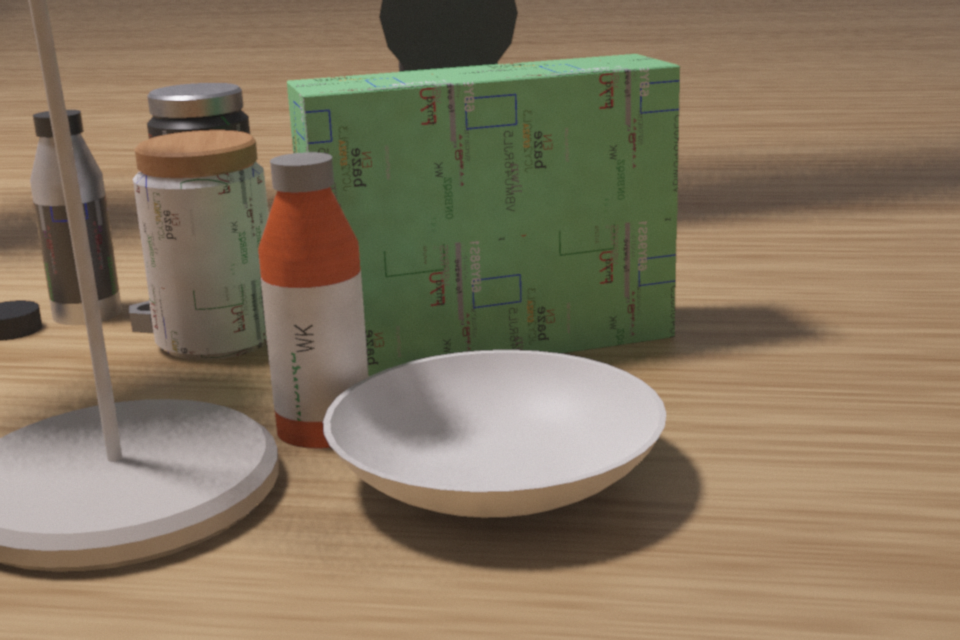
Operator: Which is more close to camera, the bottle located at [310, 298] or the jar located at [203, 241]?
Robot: the bottle
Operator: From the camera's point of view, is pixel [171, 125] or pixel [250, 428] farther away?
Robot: pixel [171, 125]
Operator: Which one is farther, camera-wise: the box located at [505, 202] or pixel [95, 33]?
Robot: pixel [95, 33]
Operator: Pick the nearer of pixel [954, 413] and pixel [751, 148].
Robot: pixel [954, 413]
